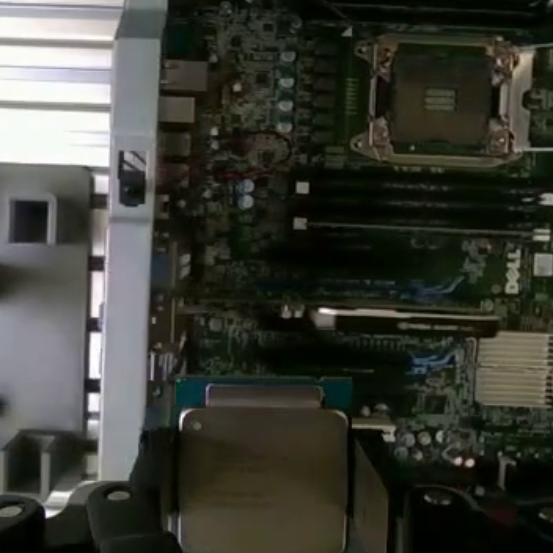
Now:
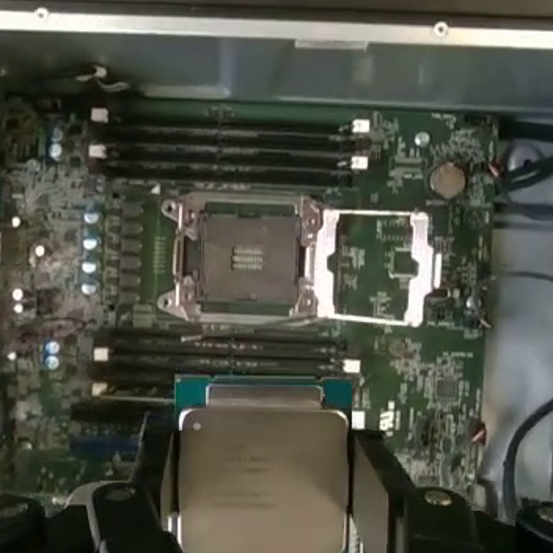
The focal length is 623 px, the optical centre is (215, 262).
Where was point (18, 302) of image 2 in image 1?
[214, 140]
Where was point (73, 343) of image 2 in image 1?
[263, 185]
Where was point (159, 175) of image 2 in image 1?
[352, 16]
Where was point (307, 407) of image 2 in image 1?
moved
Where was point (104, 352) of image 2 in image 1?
[305, 186]
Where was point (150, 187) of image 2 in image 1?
[342, 29]
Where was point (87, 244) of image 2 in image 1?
[283, 83]
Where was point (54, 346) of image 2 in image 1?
[248, 185]
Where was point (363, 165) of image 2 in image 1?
out of view
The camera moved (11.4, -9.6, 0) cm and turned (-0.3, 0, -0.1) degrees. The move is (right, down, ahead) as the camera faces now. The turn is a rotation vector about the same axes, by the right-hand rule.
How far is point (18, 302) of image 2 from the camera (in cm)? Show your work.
Same point in image 1: (214, 140)
Lens distortion: small
Corrected for the turn = (214, 140) rotated by (0.3, 0, 0.1) degrees = (214, 137)
Shift in x = 214 - 18 = 196 px
Pixels from centre = 214 - 215 = -1 px
Depth = (focal length * move right - pixels from centre * move ahead) / shift = (623 * 11.4 - (-1) * 0) / 196 = (7102.2 - 0) / 196 = 7102.2 / 196 = 36.2 cm
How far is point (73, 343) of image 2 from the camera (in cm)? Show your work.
Same point in image 1: (263, 185)
Lens distortion: small
Corrected for the turn = (263, 185) rotated by (0.3, 0, 0.1) degrees = (263, 182)
Shift in x = 263 - 73 = 190 px
Pixels from centre = 263 - 215 = 48 px
Depth = (focal length * move right - pixels from centre * move ahead) / shift = (623 * 11.4 - 48 * 0) / 190 = (7102.2 - 0) / 190 = 7102.2 / 190 = 37.4 cm
